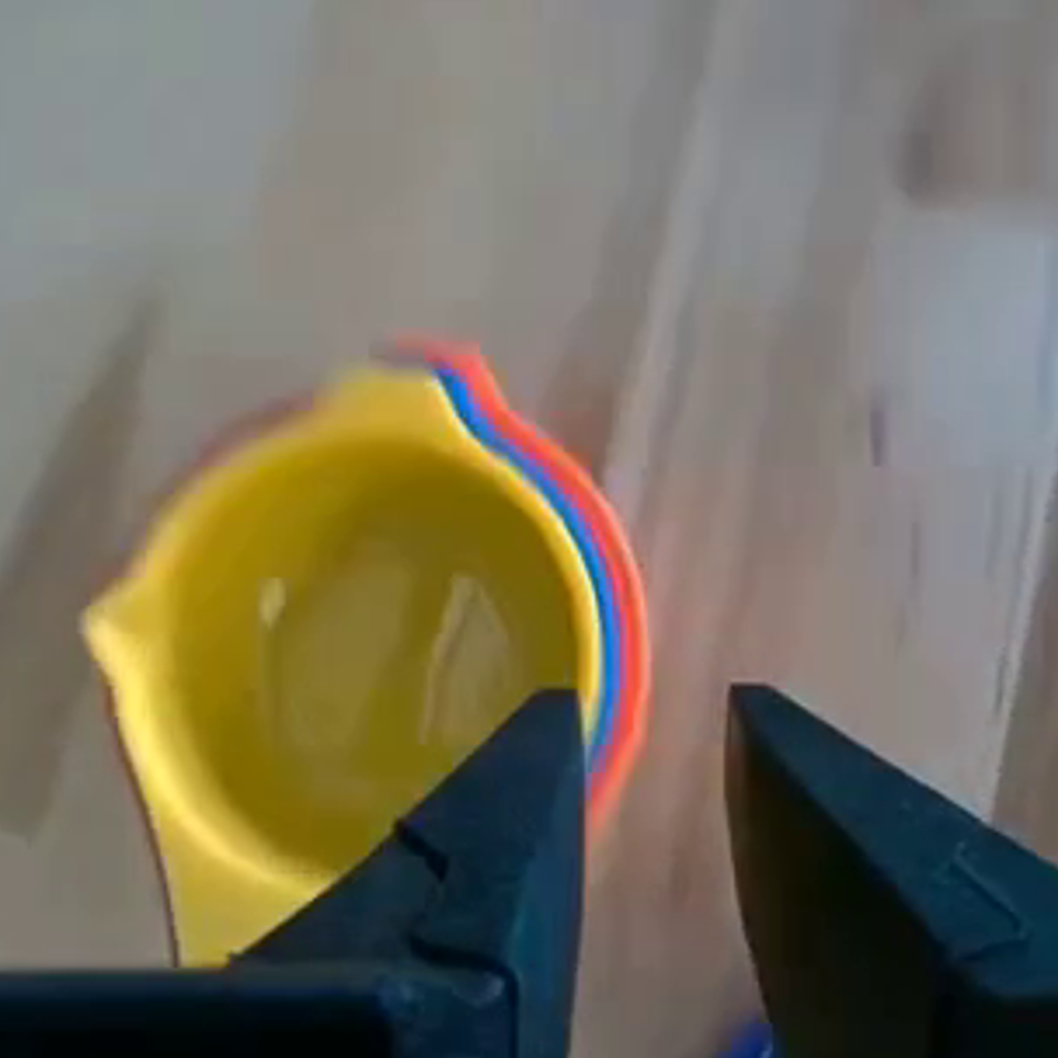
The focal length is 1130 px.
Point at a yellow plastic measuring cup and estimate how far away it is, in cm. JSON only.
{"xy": [346, 607], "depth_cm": 20.3}
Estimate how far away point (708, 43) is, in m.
0.245
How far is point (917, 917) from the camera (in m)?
0.064
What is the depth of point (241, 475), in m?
0.177
